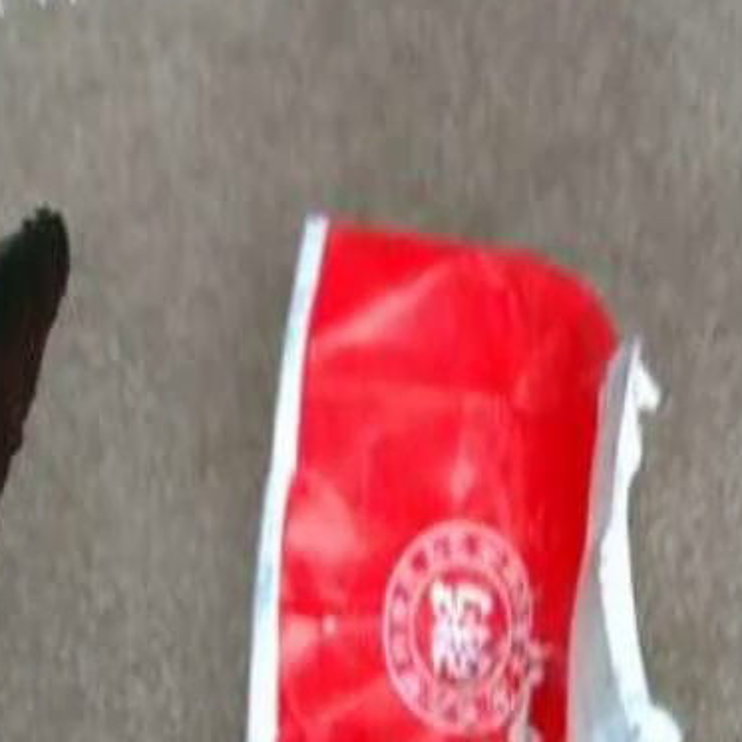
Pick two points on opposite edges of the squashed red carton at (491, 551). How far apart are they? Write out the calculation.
Actual size ~ 9.5 cm
Opposite edges: (259, 547), (627, 554)
Apparent size = sqrt((627 - 259)**2 + (554 - 547)**2) = 368 px
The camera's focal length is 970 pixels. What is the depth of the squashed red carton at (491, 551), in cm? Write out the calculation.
Distance = focal length * actual size / apparent size = 970 * 9.5 / 368 = 25.0 cm
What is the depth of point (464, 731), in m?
0.236
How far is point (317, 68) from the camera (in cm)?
33.1
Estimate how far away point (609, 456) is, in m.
0.261
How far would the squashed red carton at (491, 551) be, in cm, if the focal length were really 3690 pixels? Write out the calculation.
Distance = focal length * actual size / apparent size = 3690 * 9.5 / 368 = 95.3 cm
